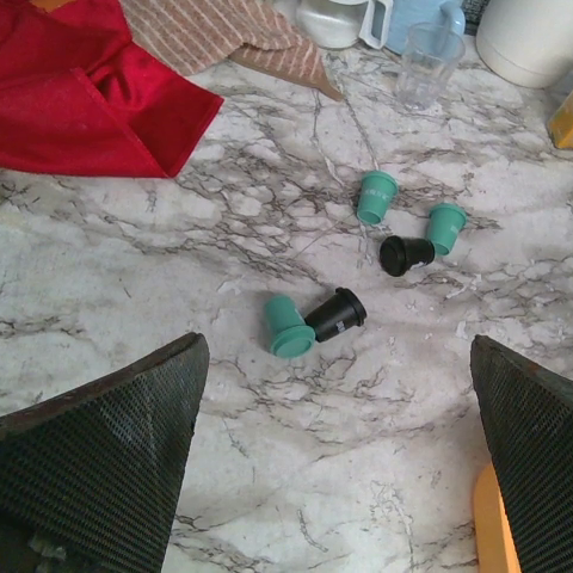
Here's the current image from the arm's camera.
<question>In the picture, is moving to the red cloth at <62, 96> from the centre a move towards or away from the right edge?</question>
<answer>away from</answer>
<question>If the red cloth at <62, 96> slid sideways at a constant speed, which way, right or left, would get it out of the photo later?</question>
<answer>right</answer>
